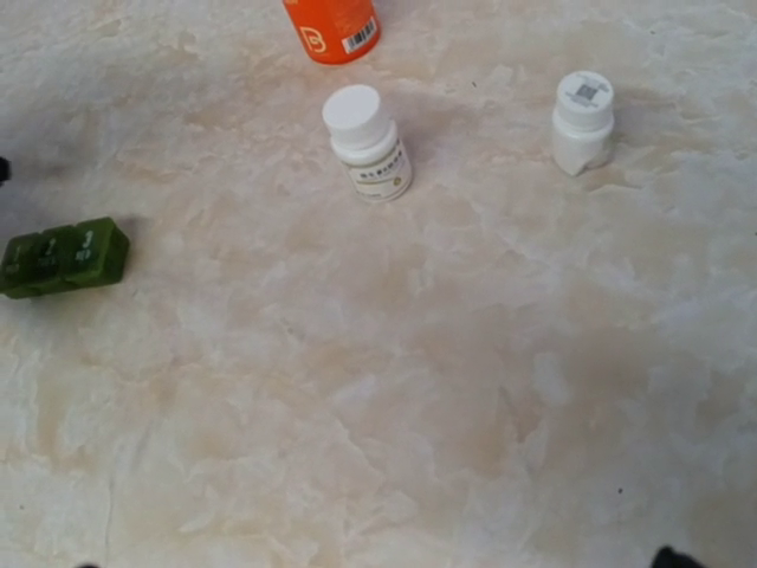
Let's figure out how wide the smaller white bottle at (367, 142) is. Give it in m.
Roughly 0.032 m.
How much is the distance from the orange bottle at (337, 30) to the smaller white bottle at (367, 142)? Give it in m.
Roughly 0.120 m.
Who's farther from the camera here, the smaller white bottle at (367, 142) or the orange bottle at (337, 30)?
The orange bottle.
